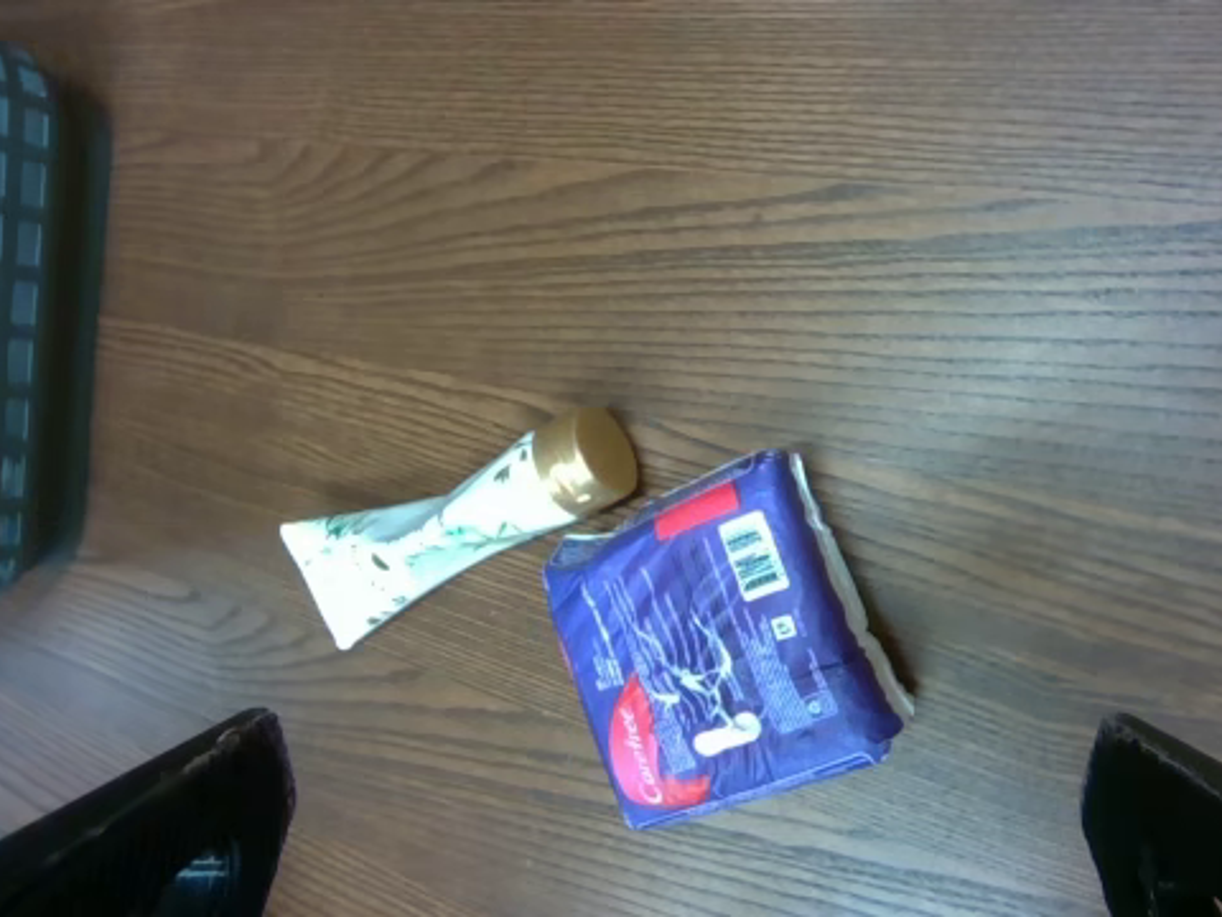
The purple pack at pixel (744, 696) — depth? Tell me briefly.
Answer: In this image, the depth of the purple pack at pixel (744, 696) is roughly 32.8 cm.
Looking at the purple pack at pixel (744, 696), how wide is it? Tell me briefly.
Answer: The purple pack at pixel (744, 696) is roughly 12.5 cm across.
